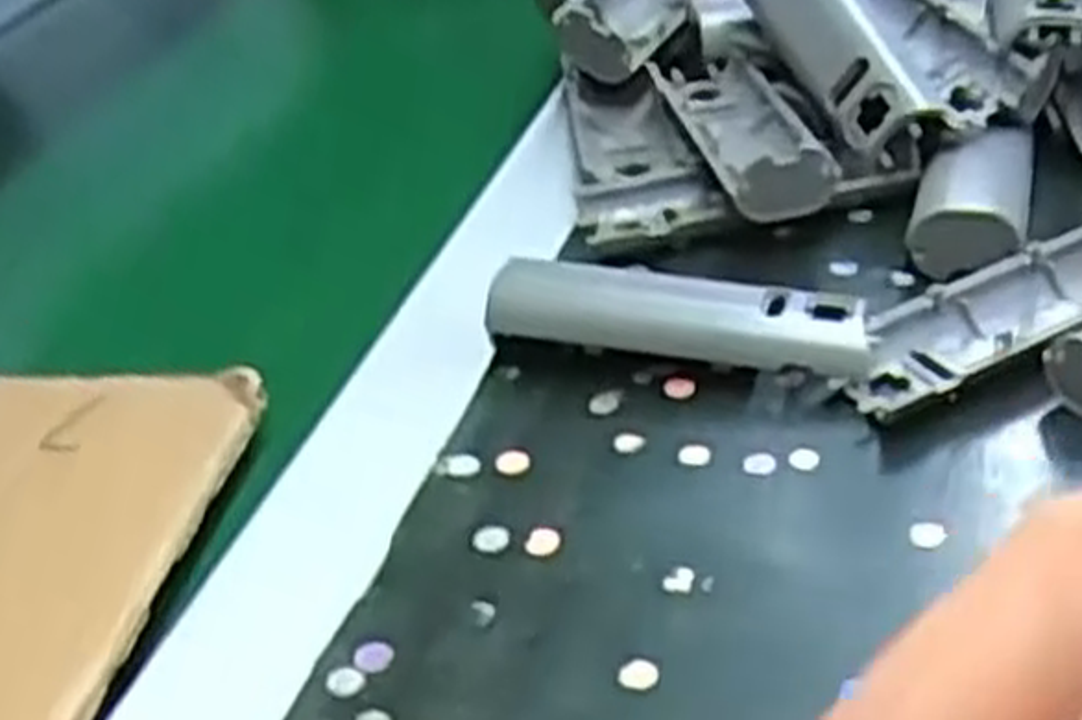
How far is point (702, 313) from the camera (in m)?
0.37
